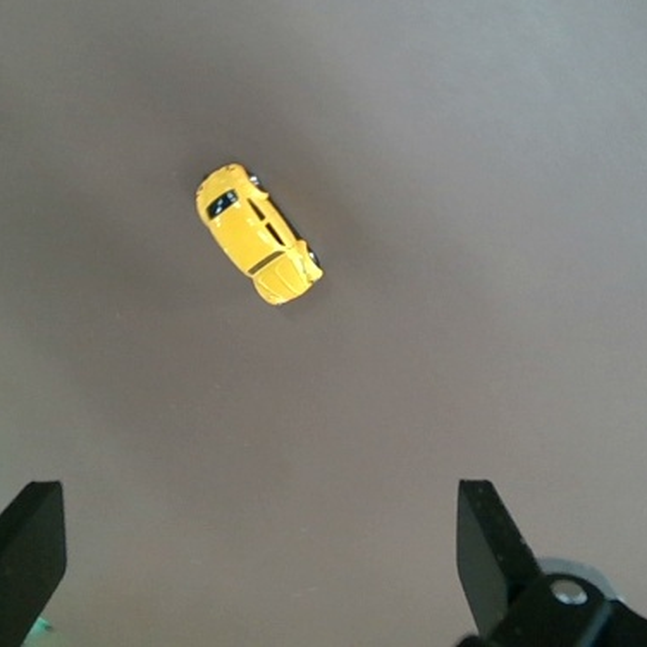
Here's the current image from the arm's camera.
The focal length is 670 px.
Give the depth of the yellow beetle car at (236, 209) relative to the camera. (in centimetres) It's roughly 44.8 cm from the lens.
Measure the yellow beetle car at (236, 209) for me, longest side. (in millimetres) Best guess, 105 mm.
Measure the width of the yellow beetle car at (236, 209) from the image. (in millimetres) 47 mm
